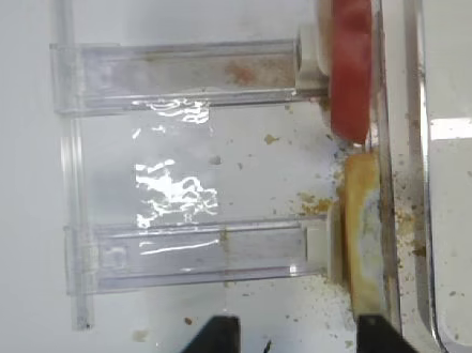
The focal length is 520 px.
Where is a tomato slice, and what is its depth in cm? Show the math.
Pixel: (351, 45)
Edges: (331, 70), (371, 71)
Apparent size = sqrt((371 - 331)**2 + (71 - 70)**2) = 40 px
Actual size ~ 1.8 cm
Depth = focal length * actual size / apparent size = 520 * 1.8 / 40 = 23.4 cm
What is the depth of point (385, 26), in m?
0.301
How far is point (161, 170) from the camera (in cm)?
29.9
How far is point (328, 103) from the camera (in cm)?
30.3
